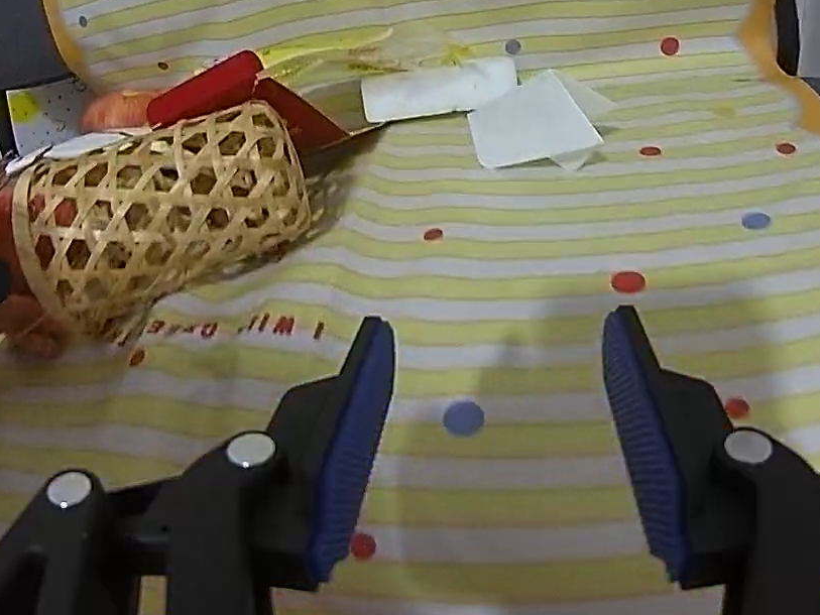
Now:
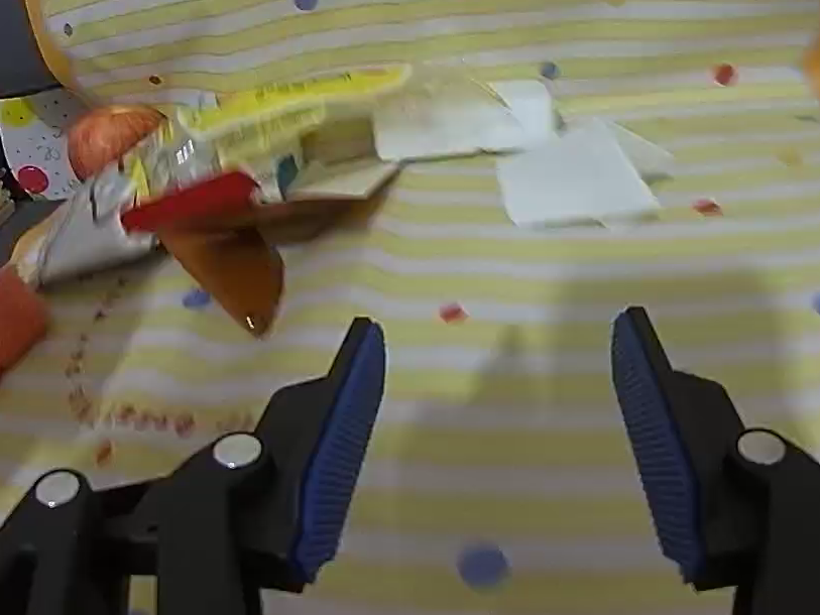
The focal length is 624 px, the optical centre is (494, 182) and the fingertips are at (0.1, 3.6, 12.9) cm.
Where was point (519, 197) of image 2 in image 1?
[487, 143]
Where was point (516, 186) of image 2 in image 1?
[484, 133]
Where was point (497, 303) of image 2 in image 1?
[472, 227]
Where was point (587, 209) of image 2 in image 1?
[544, 151]
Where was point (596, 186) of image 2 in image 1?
[551, 129]
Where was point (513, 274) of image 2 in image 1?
[485, 206]
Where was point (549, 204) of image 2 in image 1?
[512, 149]
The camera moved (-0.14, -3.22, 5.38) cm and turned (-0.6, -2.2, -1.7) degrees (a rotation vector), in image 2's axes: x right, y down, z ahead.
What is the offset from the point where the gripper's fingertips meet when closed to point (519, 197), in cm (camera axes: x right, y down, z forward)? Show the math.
In image 1: (487, 143)
Lens distortion: small
Without the rotation = (487, 143) rotated by (0.6, 2.2, 1.7) degrees = (512, 137)
Shift in y = 137 − 197 = -60 px
Pixels from centre = 137 − 182 = -45 px
Depth = (focal length × move down − pixels from centre × move ahead) ÷ shift = (624 × (-3.22) − (-45) × 5.38) ÷ (-60) = (-2009.28 − (-242.1)) ÷ (-60) = -1767.18 ÷ (-60) = 29.5 cm
Right of the camera = (x − centre x) × depth ÷ focal length = (519 − 494) × 29.5 ÷ 624 = 1.2 cm
Down from the camera = (y − centre y) × depth ÷ focal length = (197 − 182) × 29.5 ÷ 624 = 0.7 cm
From the fingertips = (right, down, depth) − fingertips = (1.2, 0.7, 29.5) − (0.1, 3.6, 12.9) = (1.1, -2.9, 16.6) cm
Would the fingertips close on that exact spot? no
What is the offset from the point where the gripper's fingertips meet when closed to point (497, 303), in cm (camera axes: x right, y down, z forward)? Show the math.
In image 1: (472, 227)
Lens distortion: small
Without the rotation = (472, 227) rotated by (0.6, 2.2, 1.7) degrees = (495, 220)
Shift in y = 220 − 303 = -83 px
Pixels from centre = 220 − 182 = 38 px
Depth = (focal length × move down − pixels from centre × move ahead) ÷ shift = (624 × (-3.22) − 38 × 5.38) ÷ (-83) = (-2009.28 − 204.44) ÷ (-83) = -2213.72 ÷ (-83) = 26.7 cm
Right of the camera = (x − centre x) × depth ÷ focal length = (497 − 494) × 26.7 ÷ 624 = 0.1 cm
Down from the camera = (y − centre y) × depth ÷ focal length = (303 − 182) × 26.7 ÷ 624 = 5.2 cm
From the fingertips = (right, down, depth) − fingertips = (0.1, 5.2, 26.7) − (0.1, 3.6, 12.9) = (0.0, 1.6, 13.8) cm
Would the fingertips close on that exact spot? no
